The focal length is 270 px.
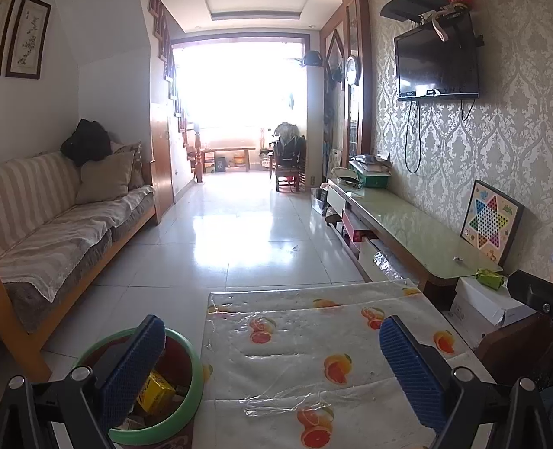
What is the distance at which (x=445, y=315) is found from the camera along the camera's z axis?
77.1 centimetres

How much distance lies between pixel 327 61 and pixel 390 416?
3723mm

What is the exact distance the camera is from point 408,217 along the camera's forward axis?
132.2 centimetres

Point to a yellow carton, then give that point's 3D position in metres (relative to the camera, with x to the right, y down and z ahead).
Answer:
(158, 392), at (-0.181, 0.253, 0.316)

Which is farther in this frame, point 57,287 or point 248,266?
point 248,266

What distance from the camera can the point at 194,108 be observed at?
12.945 feet

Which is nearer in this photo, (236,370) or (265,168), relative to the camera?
(236,370)

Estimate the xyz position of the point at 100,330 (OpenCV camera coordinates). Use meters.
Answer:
(-0.845, 0.490, 0.991)

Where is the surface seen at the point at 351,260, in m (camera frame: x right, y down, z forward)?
(0.499, 0.237, 1.719)

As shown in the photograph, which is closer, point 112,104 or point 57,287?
point 57,287

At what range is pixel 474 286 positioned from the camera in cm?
68.3

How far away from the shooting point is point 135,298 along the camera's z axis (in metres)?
1.258

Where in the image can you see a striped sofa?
(34, 230)

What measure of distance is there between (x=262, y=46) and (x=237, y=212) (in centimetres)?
291.7

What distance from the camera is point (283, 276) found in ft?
5.065

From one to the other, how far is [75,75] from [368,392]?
3.097 metres

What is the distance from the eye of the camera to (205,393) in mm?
350

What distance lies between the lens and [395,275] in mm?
1024

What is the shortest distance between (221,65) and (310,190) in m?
2.527
